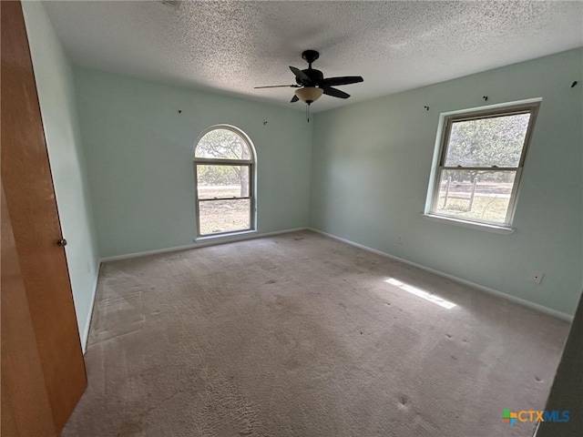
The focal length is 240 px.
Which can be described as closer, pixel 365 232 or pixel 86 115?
pixel 86 115

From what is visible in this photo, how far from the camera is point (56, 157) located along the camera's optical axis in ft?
5.54

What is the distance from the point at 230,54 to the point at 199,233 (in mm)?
2773

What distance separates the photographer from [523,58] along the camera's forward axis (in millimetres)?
2334

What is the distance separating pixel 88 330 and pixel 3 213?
5.25ft

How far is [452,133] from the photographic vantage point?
310 cm

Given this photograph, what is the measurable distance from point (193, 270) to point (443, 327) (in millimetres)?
2869

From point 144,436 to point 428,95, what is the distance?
4267mm

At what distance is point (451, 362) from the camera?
5.74 feet

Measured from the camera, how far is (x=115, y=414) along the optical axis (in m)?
1.32

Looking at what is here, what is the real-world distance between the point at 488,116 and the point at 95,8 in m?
3.90

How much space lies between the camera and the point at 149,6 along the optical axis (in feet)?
5.71

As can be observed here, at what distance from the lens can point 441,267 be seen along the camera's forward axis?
128 inches

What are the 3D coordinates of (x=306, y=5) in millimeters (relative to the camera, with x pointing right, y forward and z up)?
(107, 1680, 1515)

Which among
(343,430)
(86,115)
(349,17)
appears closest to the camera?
(343,430)

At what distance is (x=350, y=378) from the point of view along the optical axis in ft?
5.25

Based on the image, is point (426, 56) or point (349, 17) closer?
point (349, 17)

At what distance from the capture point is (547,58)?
226cm

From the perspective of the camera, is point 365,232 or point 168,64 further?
point 365,232

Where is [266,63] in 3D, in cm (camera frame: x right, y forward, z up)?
(-28, 260, 171)

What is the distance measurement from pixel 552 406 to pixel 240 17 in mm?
2579

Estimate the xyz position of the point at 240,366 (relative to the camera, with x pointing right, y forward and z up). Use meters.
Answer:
(-0.36, 1.67, -1.05)

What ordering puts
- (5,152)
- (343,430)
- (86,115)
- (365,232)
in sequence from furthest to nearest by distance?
(365,232) > (86,115) > (343,430) > (5,152)
